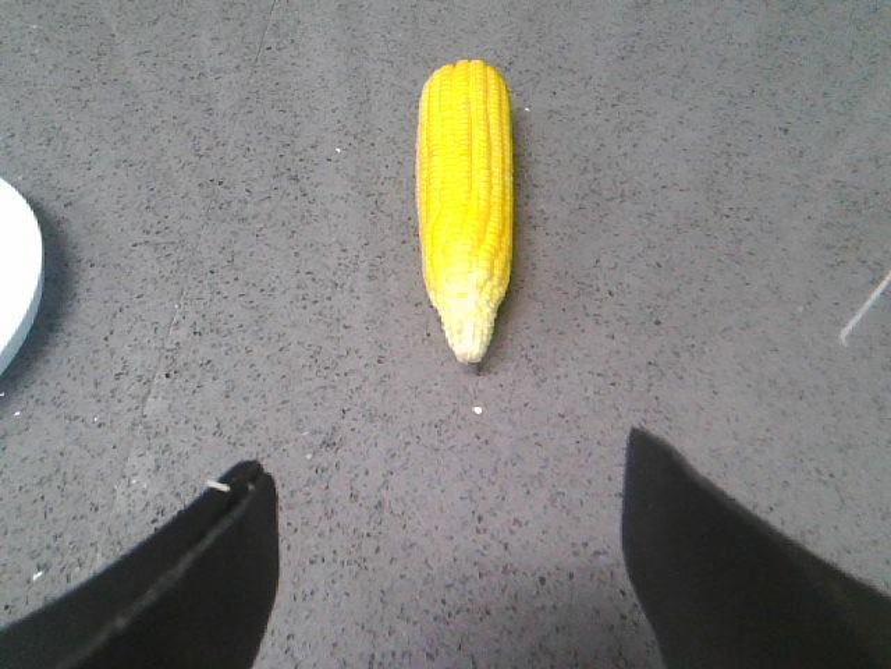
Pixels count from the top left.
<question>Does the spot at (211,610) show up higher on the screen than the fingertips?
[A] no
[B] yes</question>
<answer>A</answer>
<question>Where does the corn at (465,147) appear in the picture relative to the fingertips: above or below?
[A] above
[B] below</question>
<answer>A</answer>
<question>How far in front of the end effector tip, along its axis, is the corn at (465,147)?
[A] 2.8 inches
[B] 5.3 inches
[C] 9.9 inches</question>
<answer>C</answer>
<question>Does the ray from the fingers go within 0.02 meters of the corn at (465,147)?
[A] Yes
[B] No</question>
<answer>B</answer>
